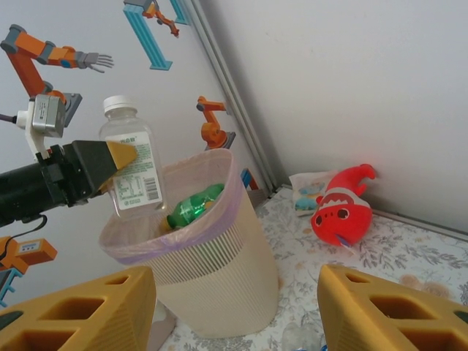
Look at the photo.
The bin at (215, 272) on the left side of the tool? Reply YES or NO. YES
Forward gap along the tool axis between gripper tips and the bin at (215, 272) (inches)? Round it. 11
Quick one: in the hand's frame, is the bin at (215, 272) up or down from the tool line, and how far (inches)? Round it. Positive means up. -11
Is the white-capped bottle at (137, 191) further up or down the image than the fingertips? up
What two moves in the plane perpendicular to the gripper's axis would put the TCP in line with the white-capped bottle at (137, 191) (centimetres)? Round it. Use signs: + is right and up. -12, -11
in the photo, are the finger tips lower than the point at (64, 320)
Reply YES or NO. NO
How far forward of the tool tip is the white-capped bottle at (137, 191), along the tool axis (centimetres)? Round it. 25
